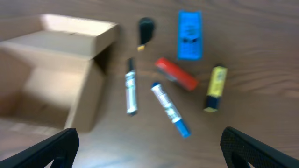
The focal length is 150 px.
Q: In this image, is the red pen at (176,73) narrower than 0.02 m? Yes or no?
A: No
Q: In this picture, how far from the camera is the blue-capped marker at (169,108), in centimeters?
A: Roughly 33.8 cm.
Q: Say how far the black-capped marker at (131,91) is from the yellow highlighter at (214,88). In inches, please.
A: Estimated: 7.5 in.
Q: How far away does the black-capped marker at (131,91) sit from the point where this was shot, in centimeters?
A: 34.9 cm or so.
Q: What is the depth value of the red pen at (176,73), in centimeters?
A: 34.0 cm, roughly.
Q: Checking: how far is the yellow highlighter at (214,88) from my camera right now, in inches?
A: 13.7 in, roughly.
